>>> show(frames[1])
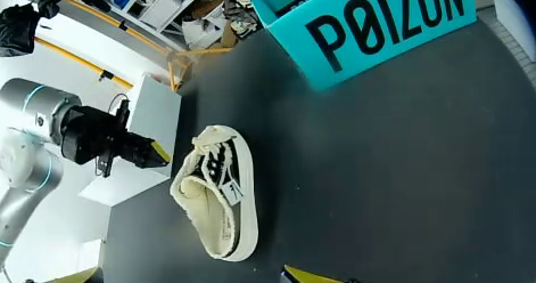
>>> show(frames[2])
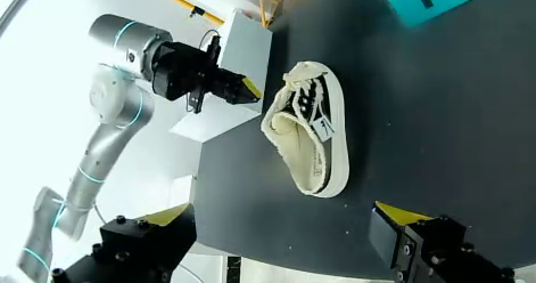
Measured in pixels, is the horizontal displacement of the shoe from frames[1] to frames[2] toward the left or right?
right
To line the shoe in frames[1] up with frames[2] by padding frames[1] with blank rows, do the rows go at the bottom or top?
bottom
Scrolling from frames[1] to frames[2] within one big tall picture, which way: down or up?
down
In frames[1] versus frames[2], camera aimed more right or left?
right
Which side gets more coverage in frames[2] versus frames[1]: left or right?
left
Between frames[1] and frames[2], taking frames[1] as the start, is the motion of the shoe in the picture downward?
no
